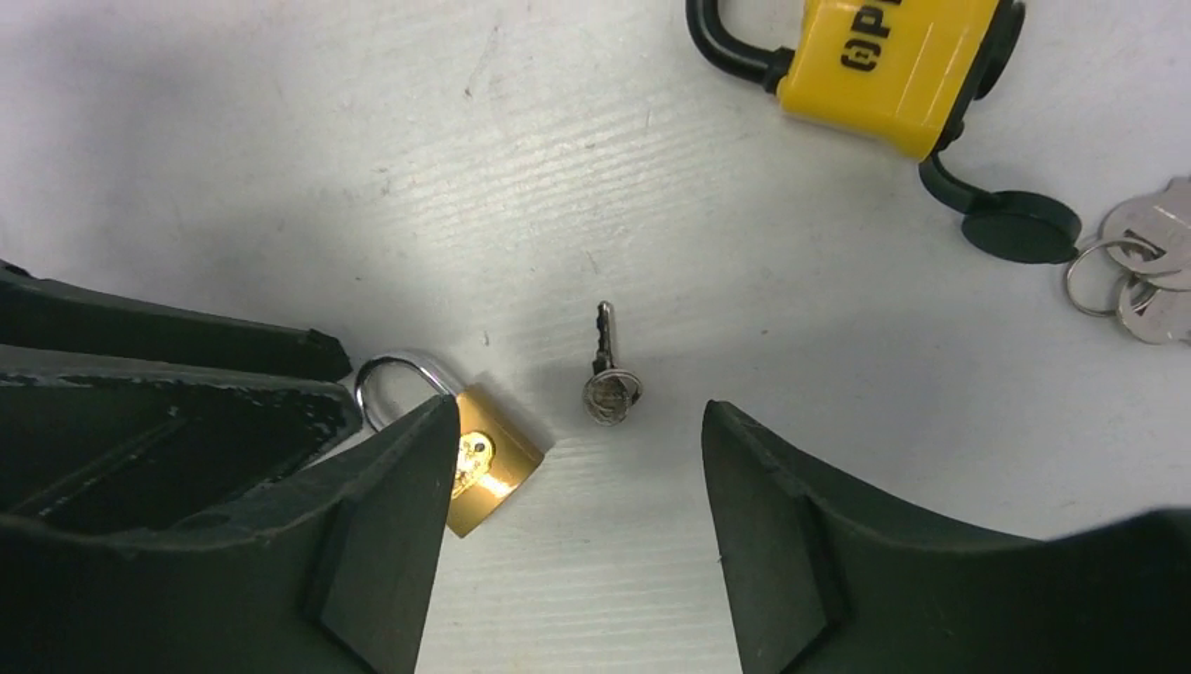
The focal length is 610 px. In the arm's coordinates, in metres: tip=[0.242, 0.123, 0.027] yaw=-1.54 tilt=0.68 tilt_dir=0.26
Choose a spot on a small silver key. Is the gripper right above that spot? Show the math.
Small silver key: pixel (614, 389)
Going straight down, the gripper lands at: (595, 381)
Gap right in the picture ≈ 0.005 m
Gap up in the picture ≈ -0.002 m
Picture right, in the arm's axes = (cos(yaw), sin(yaw)) = (cos(-1.54), sin(-1.54)) = (0.031, -1.000)
Picture up, in the arm's axes = (-sin(yaw), cos(yaw)) = (1.000, 0.031)
Move = gap right × picture right + gap up × picture up = 0.005 × (0.031, -1.000) + (-0.002) × (1.000, 0.031) = (-0.002, -0.005) m
Target = tip + move = (0.242, 0.123) + (-0.002, -0.005) = (0.240, 0.118) m
Length of the move = √((-0.002)² + (-0.005)²) = 0.005 m
Lined up (within 0.02 m)? 0.005 < 0.02, so yes
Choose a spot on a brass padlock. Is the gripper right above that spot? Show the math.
Brass padlock: pixel (497, 452)
Going straight down, the gripper lands at: (595, 381)
Gap right in the picture ≈ -0.028 m
Gap up in the picture ≈ -0.021 m
Picture right, in the arm's axes = (cos(yaw), sin(yaw)) = (cos(-1.54), sin(-1.54)) = (0.031, -1.000)
Picture up, in the arm's axes = (-sin(yaw), cos(yaw)) = (1.000, 0.031)
Move = gap right × picture right + gap up × picture up = -0.028 × (0.031, -1.000) + (-0.021) × (1.000, 0.031) = (-0.022, 0.027) m
Target = tip + move = (0.242, 0.123) + (-0.022, 0.027) = (0.220, 0.150) m
Length of the move = √((-0.022)² + 0.027²) = 0.035 m
Lined up (within 0.02 m)? 0.035 ≥ 0.02, so no
